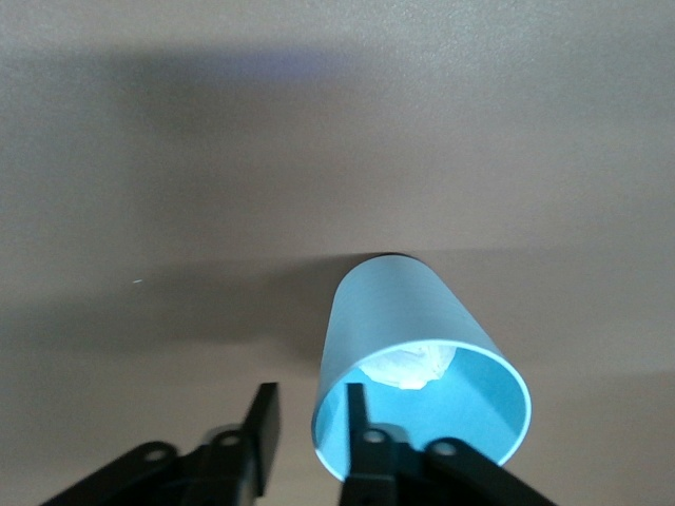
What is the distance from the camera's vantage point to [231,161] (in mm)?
182

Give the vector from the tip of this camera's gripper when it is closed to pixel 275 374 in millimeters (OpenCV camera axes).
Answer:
(-27, 10, 74)

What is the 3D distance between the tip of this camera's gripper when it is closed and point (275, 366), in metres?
0.076

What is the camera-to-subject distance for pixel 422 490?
0.105 meters

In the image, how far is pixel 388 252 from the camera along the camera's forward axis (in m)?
0.203

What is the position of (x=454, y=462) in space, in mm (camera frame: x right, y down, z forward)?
(29, 53, 103)

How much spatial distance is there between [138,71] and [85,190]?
6.1 cm

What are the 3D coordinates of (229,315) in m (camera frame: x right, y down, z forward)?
(-0.059, 0.033, 0.218)

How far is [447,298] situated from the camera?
0.538ft

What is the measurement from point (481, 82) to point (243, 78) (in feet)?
0.324

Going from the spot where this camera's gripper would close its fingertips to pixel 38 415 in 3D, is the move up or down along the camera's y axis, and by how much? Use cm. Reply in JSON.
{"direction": "down", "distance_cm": 4.0}

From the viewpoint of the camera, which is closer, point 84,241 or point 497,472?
point 497,472

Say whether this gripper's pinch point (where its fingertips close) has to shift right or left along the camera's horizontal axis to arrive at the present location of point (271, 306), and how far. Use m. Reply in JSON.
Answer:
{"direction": "left", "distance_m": 0.025}

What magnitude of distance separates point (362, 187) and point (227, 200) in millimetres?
63

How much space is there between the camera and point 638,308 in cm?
22.2

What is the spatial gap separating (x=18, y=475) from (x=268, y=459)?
24.7 cm

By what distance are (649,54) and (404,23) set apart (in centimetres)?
10.2

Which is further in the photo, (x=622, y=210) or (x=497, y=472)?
(x=622, y=210)

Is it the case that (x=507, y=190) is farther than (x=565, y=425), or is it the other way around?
(x=565, y=425)

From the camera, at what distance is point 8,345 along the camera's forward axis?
0.224 meters

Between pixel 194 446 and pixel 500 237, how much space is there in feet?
0.746

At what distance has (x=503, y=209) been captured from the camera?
7.65 inches

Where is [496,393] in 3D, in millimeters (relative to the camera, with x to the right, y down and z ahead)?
(59, 53, 153)

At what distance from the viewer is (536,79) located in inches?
6.65

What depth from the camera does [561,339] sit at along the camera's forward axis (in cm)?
23.0

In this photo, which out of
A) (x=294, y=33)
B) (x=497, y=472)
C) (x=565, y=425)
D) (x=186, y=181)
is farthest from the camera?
(x=565, y=425)

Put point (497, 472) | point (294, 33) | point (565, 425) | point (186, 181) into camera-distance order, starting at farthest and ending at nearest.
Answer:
point (565, 425) → point (186, 181) → point (294, 33) → point (497, 472)
